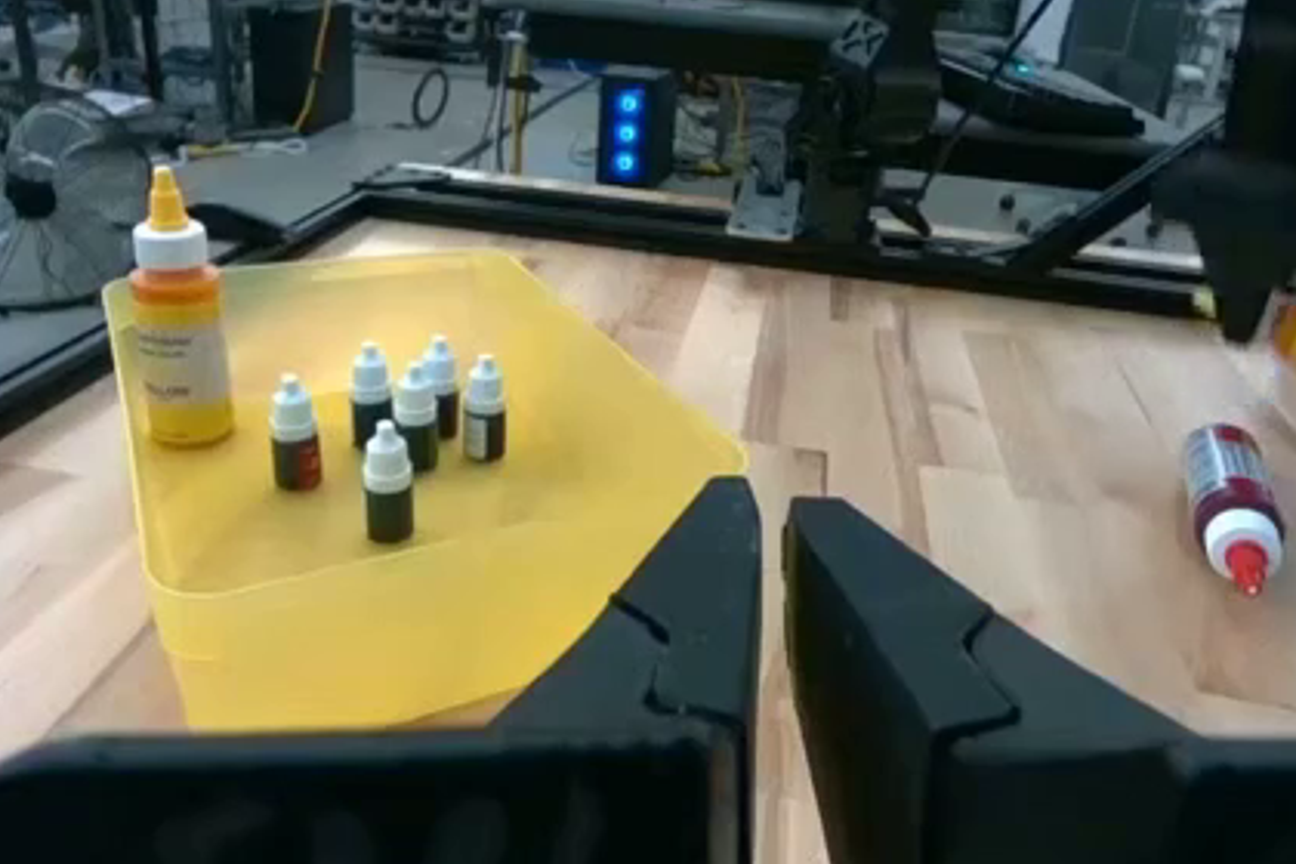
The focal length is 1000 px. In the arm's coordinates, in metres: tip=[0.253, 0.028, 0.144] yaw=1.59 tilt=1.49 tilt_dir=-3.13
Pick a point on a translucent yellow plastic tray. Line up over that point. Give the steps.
Translucent yellow plastic tray: pixel (532, 544)
Where the gripper would land: below the picture
Offset right in the picture ≈ -0.052 m
Offset up in the picture ≈ 0.181 m
Picture right, in the arm's axes = (cos(yaw), sin(yaw)) = (cos(1.59), sin(1.59)) = (-0.019, 1.000)
Picture up, in the arm's axes = (-sin(yaw), cos(yaw)) = (-1.000, -0.019)
Move = offset right × picture right + offset up × picture up = -0.052 × (-0.019, 1.000) + 0.181 × (-1.000, -0.019) = (-0.180, -0.055) m
New position = tip + move = (0.253, 0.028) + (-0.180, -0.055) = (0.073, -0.027) m
Distance to move = √((-0.180)² + (-0.055)²) = 0.188 m
Already lined up (within 0.02 m)? 0.188 ≥ 0.02, so no
